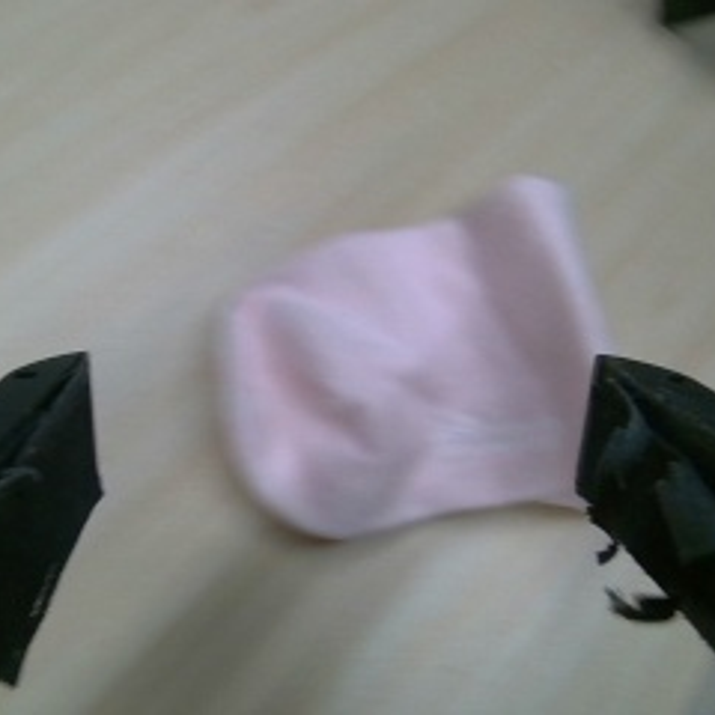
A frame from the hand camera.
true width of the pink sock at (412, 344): 0.115 metres
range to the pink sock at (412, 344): 0.192 metres
